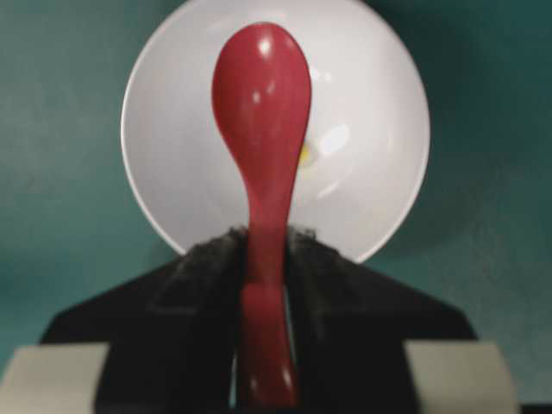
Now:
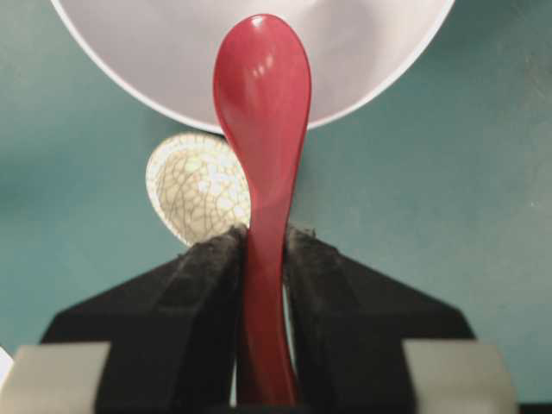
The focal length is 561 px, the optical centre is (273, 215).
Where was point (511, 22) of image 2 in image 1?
[443, 247]
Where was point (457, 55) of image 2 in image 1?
[401, 262]
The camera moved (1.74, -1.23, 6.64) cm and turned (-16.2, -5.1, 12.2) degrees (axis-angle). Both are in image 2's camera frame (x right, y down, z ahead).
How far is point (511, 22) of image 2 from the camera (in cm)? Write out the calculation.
Same point in image 1: (443, 247)
Lens distortion: small
Corrected for the turn = (443, 247) rotated by (16.2, 5.1, -12.2) degrees = (492, 40)
Disparity in x = 492 - 511 = -19 px
Pixels from centre = 492 - 273 = 219 px
Depth = (focal length * move right - pixels from centre * move ahead) / disparity = (561 * 1.74 - 219 * 6.64) / (-19) = (976.14 - 1454.16) / (-19) = -478.02 / (-19) = 25.2 cm
